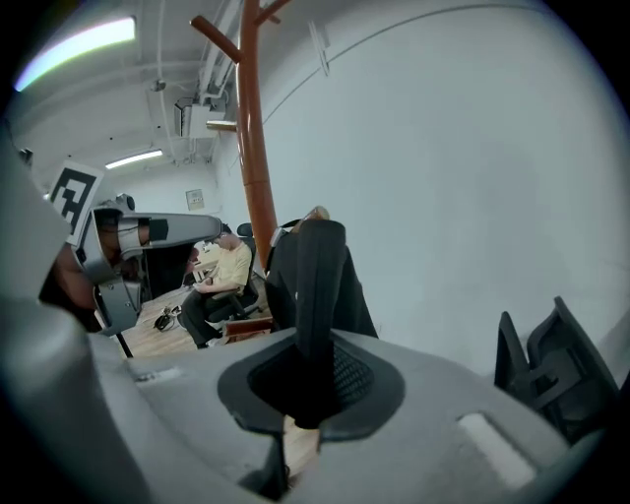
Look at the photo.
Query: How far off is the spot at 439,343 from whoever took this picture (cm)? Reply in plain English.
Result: Roughly 57.8 centimeters from the viewpoint.
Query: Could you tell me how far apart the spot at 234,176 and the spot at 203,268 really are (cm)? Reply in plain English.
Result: Looks like 165.0 centimeters.
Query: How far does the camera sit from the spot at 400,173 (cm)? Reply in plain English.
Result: About 55.8 centimeters from the camera.
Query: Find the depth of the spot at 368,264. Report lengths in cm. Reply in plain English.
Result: Approximately 82.7 centimeters.
